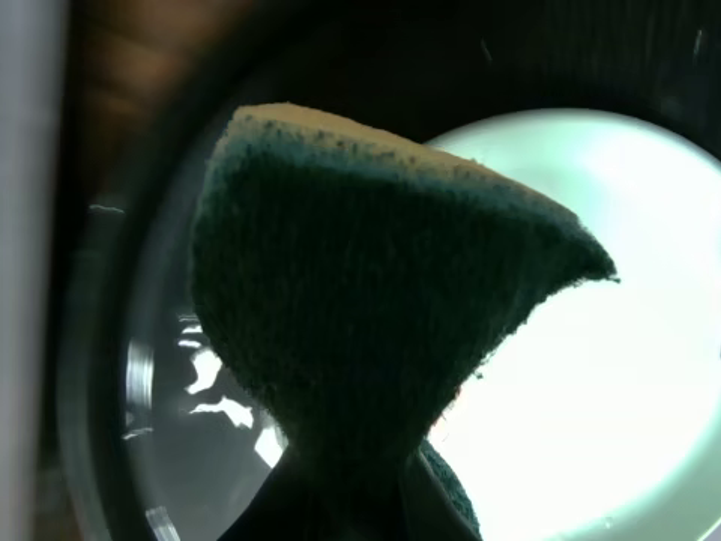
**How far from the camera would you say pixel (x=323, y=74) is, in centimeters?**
around 15.9 cm

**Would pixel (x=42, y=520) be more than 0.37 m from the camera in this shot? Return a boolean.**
false

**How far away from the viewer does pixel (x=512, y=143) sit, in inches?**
around 6.7 in

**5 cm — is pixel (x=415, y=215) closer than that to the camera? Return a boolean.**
false

